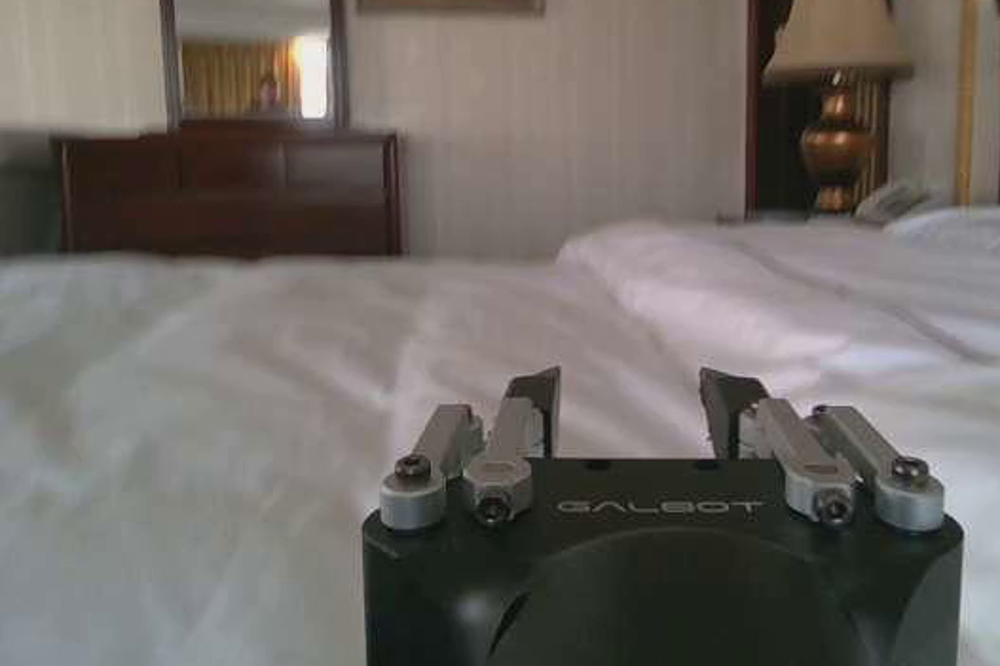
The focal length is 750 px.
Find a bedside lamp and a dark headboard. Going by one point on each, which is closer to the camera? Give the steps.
Bedside lamp: pixel (837, 38), depth ≈ 205.5 cm
Dark headboard: pixel (192, 190), depth ≈ 262.2 cm
Compare the depths: 205.5 < 262.2
Closer to the camera: bedside lamp
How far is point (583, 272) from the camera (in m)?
1.29
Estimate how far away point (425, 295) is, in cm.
100.9
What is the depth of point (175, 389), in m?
0.61
